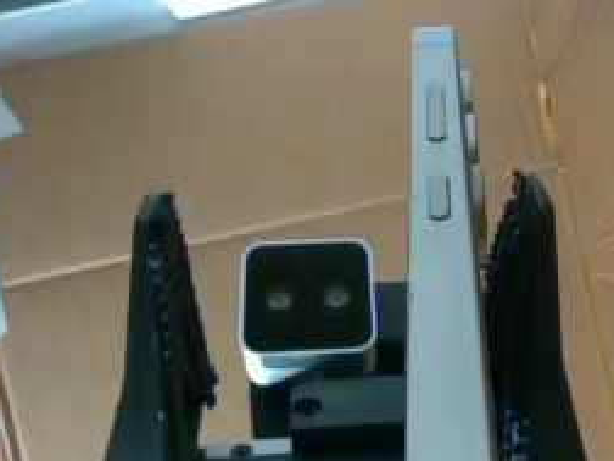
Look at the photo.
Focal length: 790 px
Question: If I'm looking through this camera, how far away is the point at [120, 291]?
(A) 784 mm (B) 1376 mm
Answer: A

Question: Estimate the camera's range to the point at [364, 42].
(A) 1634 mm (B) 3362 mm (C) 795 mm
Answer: C

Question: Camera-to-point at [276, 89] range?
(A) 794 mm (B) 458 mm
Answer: A

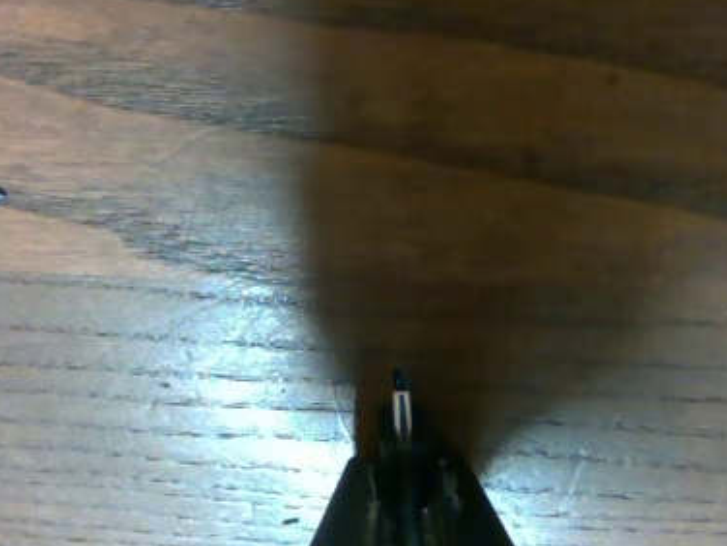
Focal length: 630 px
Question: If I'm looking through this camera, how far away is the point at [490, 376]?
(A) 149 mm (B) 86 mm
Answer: B

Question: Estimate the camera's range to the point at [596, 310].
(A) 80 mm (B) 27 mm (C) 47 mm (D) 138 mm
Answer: A

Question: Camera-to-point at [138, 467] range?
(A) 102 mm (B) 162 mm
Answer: A

